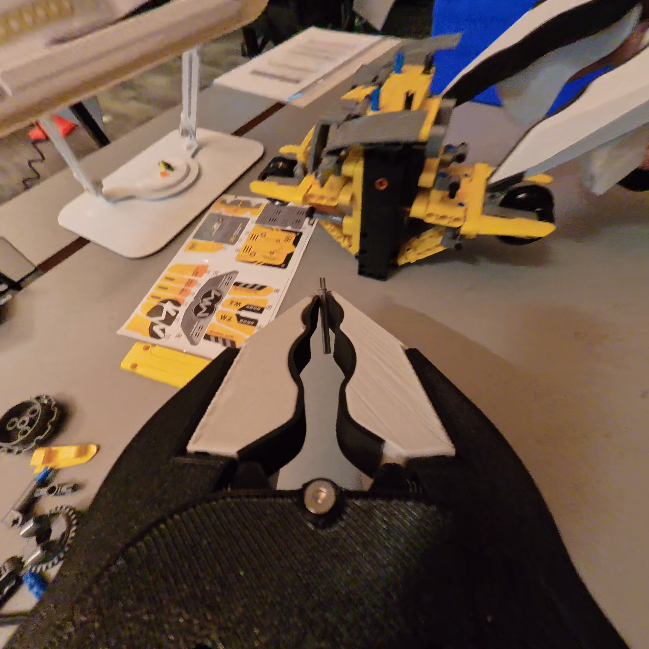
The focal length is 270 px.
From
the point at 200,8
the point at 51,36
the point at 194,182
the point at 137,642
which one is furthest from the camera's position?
the point at 194,182

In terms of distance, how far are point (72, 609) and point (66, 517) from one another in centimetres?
17.0

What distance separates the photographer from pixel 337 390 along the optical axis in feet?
0.631

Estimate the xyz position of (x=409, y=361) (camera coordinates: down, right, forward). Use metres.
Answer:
(0.012, 0.028, 0.091)

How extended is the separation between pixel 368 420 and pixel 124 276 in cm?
29.5

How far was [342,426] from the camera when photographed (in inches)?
2.96

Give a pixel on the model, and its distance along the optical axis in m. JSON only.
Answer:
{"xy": [432, 207], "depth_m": 0.169}

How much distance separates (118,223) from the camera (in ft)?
0.994

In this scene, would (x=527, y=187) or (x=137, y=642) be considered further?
(x=527, y=187)

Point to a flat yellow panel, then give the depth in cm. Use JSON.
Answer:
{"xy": [158, 363], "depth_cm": 20.7}

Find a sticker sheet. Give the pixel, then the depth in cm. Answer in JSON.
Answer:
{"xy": [217, 281], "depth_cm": 25.4}

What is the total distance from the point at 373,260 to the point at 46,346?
28.7 centimetres

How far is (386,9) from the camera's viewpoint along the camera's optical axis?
224.6 centimetres

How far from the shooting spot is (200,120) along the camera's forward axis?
0.417m

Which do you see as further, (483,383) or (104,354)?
(104,354)

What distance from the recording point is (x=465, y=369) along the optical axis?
191mm

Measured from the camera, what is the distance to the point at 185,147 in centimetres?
35.7

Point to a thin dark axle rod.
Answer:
[325, 326]

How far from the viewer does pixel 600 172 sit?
13.8 centimetres

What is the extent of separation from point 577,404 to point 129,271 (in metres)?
0.381

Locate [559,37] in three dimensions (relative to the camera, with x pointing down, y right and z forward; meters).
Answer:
(-0.154, 0.126, 0.146)
